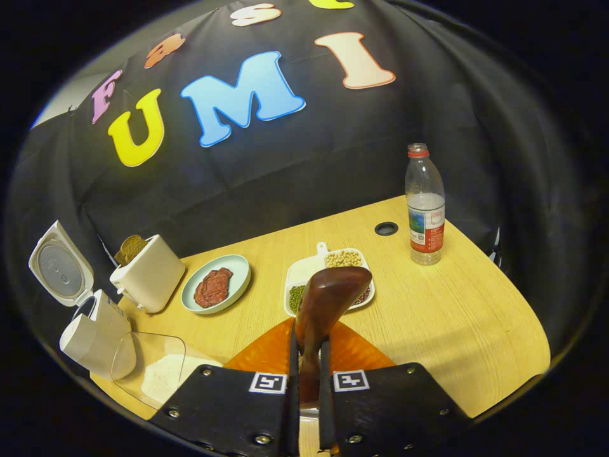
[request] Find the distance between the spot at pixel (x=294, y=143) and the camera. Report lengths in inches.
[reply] 21.4in
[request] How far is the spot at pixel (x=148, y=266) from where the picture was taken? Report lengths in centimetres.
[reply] 43.2cm
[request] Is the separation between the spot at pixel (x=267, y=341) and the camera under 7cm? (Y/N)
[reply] N
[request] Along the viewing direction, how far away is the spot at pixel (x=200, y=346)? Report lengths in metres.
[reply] 0.290m
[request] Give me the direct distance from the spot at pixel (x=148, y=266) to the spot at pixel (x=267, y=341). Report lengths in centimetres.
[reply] 52.7cm
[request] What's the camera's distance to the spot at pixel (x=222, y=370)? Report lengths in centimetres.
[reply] 6.2cm
